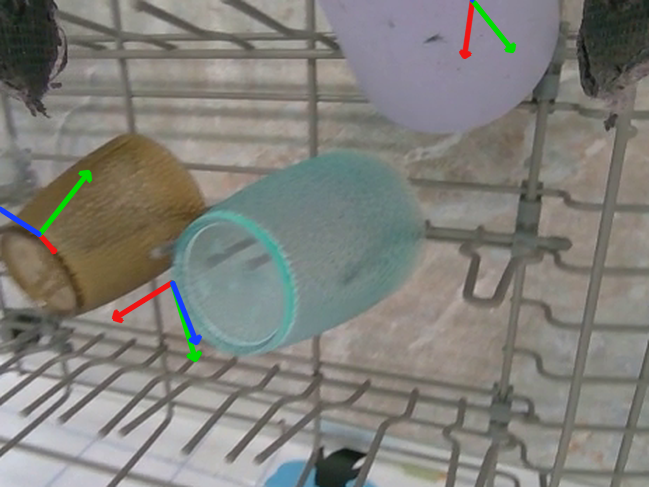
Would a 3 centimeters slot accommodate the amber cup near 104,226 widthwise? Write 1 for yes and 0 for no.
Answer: 0
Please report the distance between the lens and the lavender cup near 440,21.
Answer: 15.3 centimeters.
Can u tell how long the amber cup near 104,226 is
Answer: 9.6 centimeters.
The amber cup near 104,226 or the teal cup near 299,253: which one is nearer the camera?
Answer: The teal cup.
